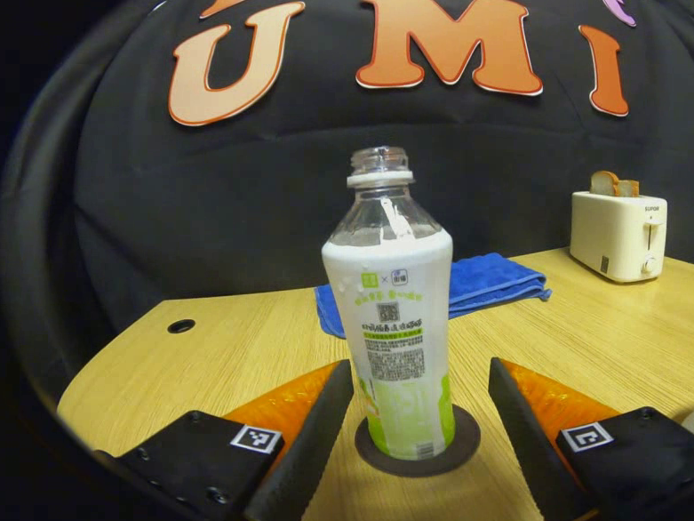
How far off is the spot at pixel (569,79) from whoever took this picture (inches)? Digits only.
13.4

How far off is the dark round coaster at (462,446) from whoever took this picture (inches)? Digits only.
5.8

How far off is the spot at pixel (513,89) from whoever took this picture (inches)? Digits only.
14.5

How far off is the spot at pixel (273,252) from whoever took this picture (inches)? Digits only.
20.1

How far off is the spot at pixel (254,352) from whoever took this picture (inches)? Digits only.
13.5

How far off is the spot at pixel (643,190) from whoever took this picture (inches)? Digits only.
15.5

